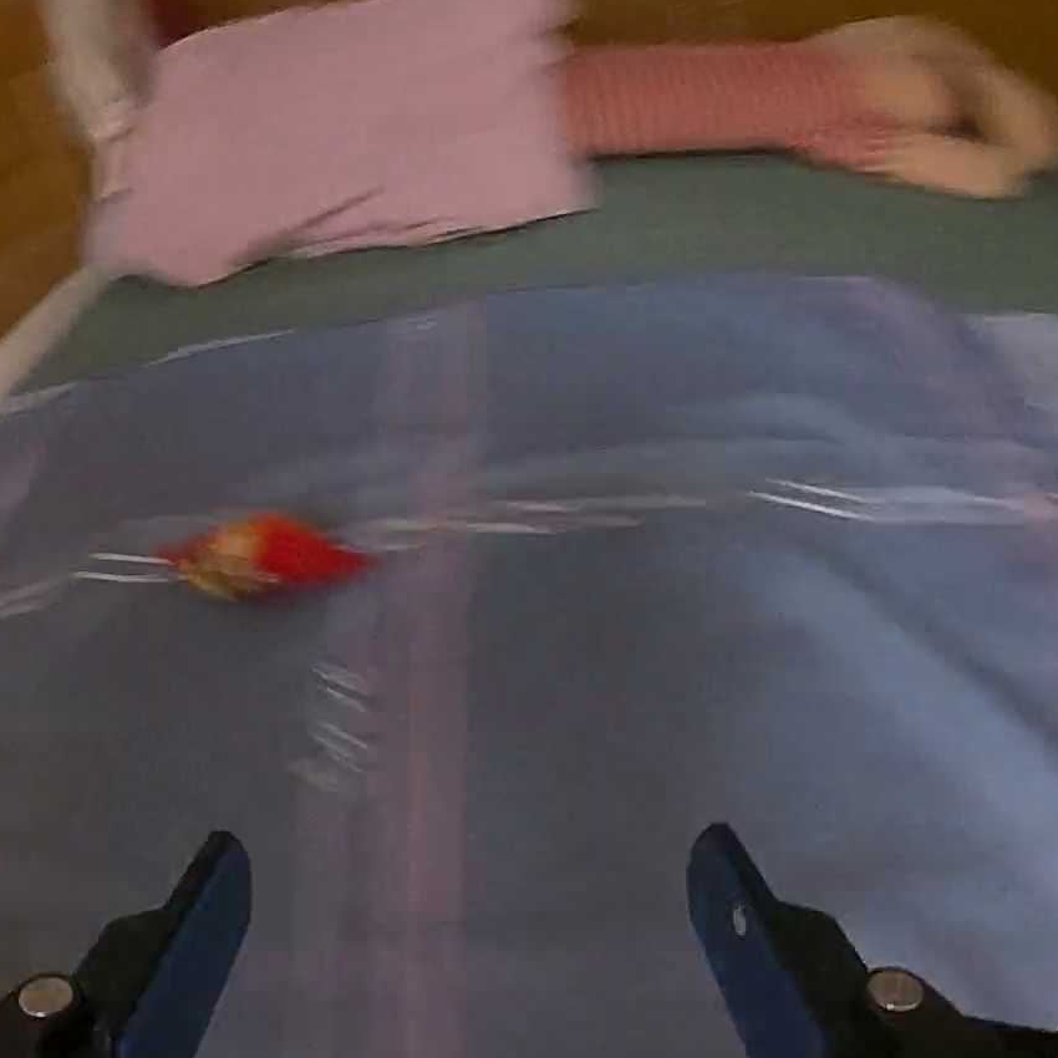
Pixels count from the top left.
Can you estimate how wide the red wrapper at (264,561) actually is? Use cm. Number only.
4.2
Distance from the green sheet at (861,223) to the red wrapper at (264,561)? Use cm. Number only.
63.2
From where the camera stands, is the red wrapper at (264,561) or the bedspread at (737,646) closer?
bedspread
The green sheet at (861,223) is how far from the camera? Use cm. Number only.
58.3
